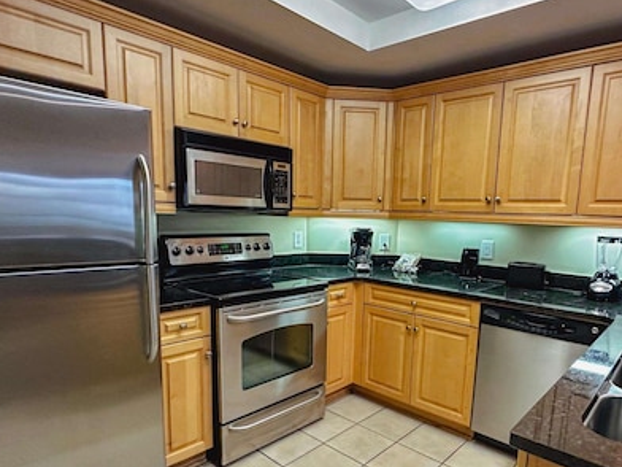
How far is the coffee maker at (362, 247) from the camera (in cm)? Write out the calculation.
Edge pixels: (361, 227), (360, 272)
Actual size ≈ 33.4 cm
Size in pixels = √((361 - 360)² + (272 - 227)²) = 45 px
Focal length ≈ 410 px
Depth = focal length × actual size / size in pixels = 410 × 33.4 / 45 = 304.3 cm
